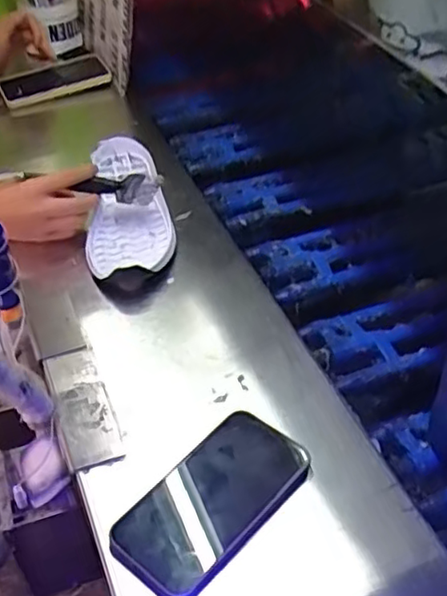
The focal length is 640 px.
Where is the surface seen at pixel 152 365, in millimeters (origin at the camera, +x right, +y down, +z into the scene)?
(-67, 64, 597)

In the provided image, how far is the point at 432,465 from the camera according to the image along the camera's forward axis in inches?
22.33

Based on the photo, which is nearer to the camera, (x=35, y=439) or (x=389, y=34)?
(x=35, y=439)

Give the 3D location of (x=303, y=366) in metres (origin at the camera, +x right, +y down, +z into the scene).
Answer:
(0.074, 0.065, 0.610)

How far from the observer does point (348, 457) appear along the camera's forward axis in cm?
52.9

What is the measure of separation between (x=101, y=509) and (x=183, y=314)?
0.23 m

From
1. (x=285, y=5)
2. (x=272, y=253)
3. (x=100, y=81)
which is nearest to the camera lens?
(x=272, y=253)

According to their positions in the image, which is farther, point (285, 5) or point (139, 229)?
point (285, 5)

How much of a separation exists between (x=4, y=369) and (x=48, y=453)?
0.342ft

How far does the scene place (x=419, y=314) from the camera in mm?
720

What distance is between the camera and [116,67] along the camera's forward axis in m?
1.03

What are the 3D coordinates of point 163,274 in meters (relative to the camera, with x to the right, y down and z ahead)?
(-0.066, -0.024, 0.697)

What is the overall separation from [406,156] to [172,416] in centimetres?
60.8

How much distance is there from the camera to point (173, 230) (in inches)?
29.64

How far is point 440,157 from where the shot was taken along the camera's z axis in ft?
3.13

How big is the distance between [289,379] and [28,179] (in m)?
0.38

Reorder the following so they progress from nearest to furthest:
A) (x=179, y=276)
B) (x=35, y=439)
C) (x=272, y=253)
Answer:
(x=35, y=439)
(x=179, y=276)
(x=272, y=253)

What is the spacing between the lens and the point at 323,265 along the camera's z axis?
77.8 cm

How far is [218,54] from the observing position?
1.31m

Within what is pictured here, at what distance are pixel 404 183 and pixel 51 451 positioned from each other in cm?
62.1

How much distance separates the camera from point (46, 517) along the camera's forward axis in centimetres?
54.2

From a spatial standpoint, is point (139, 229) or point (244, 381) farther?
point (139, 229)

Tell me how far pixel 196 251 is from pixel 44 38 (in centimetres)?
56.4
